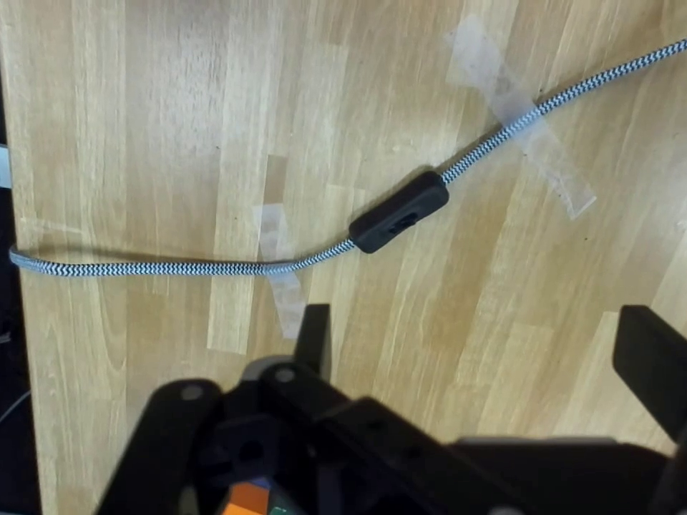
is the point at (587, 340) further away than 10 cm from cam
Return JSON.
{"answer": true}

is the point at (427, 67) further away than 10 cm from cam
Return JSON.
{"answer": true}

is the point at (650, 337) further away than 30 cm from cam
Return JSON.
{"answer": false}

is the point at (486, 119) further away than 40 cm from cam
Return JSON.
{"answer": false}

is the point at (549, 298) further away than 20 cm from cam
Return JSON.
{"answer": true}

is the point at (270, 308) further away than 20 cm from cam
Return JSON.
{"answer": true}

